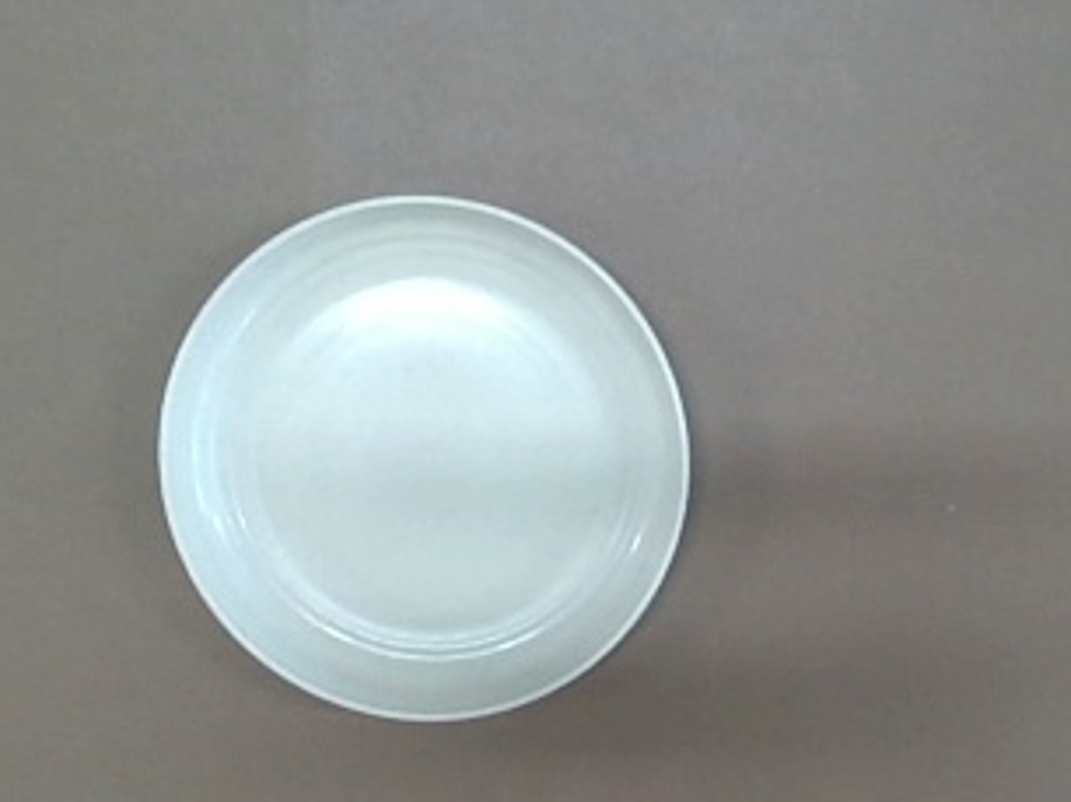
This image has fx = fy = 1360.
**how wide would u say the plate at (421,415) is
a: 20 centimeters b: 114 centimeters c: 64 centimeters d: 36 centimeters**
a: 20 centimeters

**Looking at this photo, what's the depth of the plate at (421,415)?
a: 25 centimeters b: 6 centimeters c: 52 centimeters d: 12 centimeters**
c: 52 centimeters

